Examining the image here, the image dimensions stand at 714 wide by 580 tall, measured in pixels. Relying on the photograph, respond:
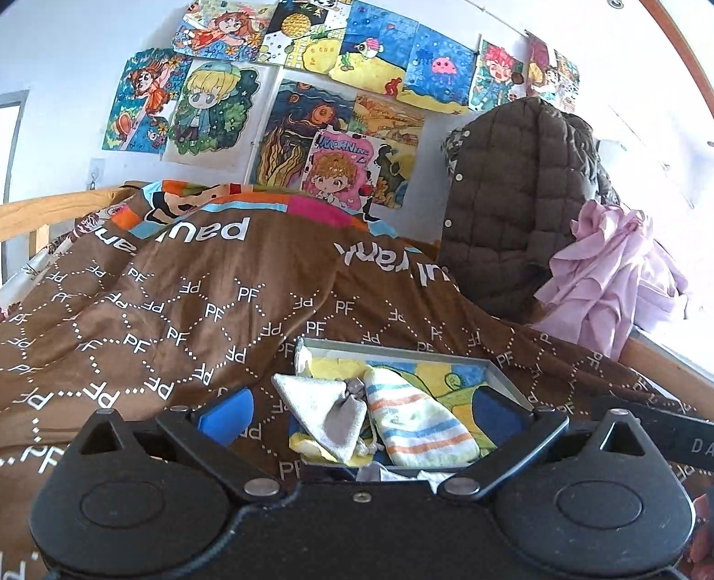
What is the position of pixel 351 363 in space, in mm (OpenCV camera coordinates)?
(-8, 117, 535)

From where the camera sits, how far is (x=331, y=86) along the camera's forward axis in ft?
3.28

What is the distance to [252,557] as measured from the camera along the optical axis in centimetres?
3.9

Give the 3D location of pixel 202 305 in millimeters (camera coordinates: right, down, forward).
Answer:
(-231, 21, 473)

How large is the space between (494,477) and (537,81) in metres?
1.63

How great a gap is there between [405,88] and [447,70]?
204 mm

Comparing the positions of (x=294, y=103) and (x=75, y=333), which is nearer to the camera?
(x=75, y=333)

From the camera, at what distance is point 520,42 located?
1094 mm

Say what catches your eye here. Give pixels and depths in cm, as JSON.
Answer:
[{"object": "striped cloth pouch", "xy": [413, 421], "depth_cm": 40.3}, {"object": "brown duvet", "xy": [177, 312], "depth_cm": 45.6}, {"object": "shallow grey tray", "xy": [404, 353], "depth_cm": 56.4}, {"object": "folded grey cloth", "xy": [320, 406], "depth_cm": 36.0}, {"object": "quilted brown jacket", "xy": [509, 212], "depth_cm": 82.2}, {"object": "pink garment", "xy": [605, 280], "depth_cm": 53.6}]

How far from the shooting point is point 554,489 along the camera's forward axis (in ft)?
0.17

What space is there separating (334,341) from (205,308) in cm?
20.6

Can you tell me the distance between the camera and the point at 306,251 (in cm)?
66.5

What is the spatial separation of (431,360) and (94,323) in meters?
0.53

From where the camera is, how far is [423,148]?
114.2cm

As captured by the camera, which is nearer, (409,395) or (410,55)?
(409,395)

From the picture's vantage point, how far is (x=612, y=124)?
1335 millimetres

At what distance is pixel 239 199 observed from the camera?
71.9 cm

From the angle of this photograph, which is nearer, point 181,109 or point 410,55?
point 181,109
